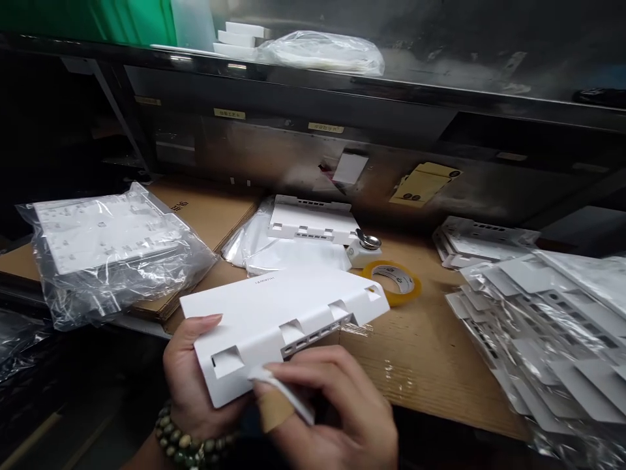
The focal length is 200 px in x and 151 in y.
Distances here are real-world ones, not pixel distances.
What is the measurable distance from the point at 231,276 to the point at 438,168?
0.552 meters

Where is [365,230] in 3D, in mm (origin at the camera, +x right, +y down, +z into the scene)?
(163, -21, 686)

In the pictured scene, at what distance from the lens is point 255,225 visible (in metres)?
0.517

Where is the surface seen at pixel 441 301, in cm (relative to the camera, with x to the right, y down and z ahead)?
(26.9, 18.8, 47.5)

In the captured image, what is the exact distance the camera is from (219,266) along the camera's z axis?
0.414 meters

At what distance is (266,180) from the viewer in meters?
0.642

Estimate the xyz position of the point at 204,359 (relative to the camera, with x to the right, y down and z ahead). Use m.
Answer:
(-0.085, 0.129, 0.149)

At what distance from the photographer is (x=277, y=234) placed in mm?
496

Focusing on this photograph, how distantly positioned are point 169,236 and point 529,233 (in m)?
0.848

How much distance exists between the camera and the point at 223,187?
0.623 meters

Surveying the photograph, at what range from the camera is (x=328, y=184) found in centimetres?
56.0

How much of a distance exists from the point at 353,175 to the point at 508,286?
39.2 centimetres

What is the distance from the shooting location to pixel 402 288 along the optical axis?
0.457 meters

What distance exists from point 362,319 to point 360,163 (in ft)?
1.402

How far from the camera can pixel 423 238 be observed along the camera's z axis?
668 mm

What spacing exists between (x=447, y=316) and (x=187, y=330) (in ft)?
1.590

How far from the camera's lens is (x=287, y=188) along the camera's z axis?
2.313 feet

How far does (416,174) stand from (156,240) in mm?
566
